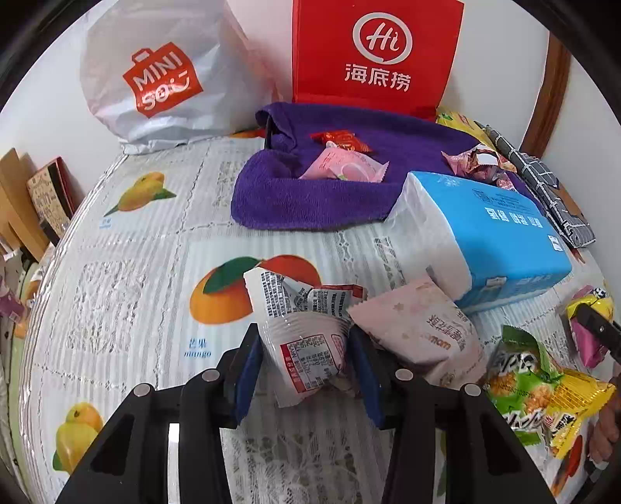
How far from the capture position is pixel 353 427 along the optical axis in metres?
0.099

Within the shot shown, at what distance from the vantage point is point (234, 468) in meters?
0.081

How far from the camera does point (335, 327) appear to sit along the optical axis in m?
0.099

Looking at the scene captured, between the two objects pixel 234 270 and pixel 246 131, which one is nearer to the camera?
pixel 234 270

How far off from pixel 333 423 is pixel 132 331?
5.12 inches

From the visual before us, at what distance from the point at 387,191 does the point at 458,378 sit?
0.419 ft

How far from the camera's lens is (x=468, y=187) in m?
0.123

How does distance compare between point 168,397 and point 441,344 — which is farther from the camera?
point 441,344

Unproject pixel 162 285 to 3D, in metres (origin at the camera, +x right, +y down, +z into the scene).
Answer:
(-0.097, 0.011, 0.139)

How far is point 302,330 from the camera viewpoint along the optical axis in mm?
98

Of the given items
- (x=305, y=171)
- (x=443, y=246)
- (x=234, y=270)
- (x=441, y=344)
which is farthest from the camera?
(x=305, y=171)

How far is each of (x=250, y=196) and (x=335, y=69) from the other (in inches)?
9.45

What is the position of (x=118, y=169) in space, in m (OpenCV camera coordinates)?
(-0.260, -0.139, 0.233)

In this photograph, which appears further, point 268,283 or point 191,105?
point 191,105

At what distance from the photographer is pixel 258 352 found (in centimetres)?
9.6

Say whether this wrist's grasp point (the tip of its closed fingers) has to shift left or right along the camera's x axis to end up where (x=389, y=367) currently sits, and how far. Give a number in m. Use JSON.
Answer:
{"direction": "right", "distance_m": 0.030}

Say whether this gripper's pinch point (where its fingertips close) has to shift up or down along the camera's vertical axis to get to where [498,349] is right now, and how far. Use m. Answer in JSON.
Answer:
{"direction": "down", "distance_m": 0.022}

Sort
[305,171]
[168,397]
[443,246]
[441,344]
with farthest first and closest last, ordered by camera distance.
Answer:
1. [305,171]
2. [443,246]
3. [441,344]
4. [168,397]

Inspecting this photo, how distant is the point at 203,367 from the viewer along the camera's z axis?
11.2 centimetres

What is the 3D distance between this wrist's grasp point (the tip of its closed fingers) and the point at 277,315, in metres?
0.034

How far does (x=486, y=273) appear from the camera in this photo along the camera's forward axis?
0.090m

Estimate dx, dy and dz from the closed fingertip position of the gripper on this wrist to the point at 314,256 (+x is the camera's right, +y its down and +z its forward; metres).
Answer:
(0.006, -0.043, 0.029)

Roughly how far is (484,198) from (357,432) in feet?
0.517

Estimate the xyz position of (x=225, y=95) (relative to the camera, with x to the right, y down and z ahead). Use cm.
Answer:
(-9.7, -20.9, 21.9)

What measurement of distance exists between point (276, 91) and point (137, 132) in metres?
0.215

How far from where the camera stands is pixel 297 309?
105 millimetres

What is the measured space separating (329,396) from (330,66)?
353 mm
